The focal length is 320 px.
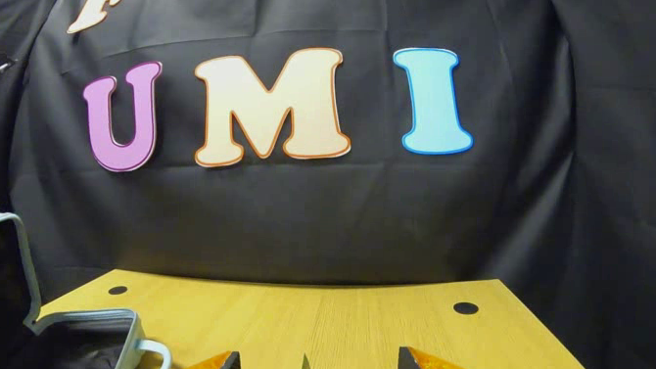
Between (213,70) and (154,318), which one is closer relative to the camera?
(154,318)

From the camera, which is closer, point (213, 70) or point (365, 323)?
point (365, 323)

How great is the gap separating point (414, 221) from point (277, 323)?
393 mm

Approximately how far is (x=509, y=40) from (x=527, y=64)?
90mm

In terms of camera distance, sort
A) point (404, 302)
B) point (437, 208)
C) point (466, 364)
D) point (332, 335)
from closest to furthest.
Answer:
point (466, 364), point (332, 335), point (404, 302), point (437, 208)

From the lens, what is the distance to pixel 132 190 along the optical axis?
2.274ft

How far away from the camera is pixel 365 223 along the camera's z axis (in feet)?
2.280

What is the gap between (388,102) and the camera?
70.4 centimetres

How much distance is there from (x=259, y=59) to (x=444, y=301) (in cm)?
77.1

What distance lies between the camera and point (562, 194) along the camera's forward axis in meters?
0.711

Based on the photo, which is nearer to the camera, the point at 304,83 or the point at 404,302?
the point at 404,302

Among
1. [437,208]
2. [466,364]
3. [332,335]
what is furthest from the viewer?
[437,208]

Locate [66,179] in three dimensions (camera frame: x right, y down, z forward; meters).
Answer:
(-0.777, -0.047, 0.694)

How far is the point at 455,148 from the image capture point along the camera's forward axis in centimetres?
69.7

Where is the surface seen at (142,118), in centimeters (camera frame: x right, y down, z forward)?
(-45.9, -20.0, 67.3)

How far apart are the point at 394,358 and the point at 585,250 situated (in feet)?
2.243

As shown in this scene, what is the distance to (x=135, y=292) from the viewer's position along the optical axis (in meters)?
0.612

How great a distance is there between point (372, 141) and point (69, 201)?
2.885 ft

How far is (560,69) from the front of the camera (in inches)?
26.97

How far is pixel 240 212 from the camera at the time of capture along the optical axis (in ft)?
2.292

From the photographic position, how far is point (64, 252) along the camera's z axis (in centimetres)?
70.6

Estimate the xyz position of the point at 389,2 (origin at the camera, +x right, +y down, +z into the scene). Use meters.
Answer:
(0.168, -0.572, 0.713)

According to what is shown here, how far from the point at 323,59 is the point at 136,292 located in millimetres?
785
